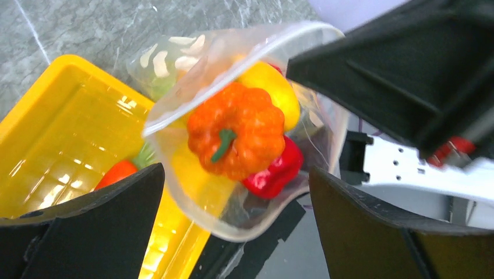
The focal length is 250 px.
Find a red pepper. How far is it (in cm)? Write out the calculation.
Pixel: (264, 183)
Edge pixels: (254, 194), (298, 147)
Size in pixels = sqrt((298 - 254)^2 + (194 - 147)^2) = 64 px
Real size: about 6.1 cm
Depth = focal length * real size / size in pixels = 250 * 6.1 / 64 = 23.8 cm
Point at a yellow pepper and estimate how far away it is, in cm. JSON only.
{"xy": [263, 78], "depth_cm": 26.4}
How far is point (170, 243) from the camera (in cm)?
34.9
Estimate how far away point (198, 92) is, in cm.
13.2
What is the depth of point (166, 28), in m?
0.37
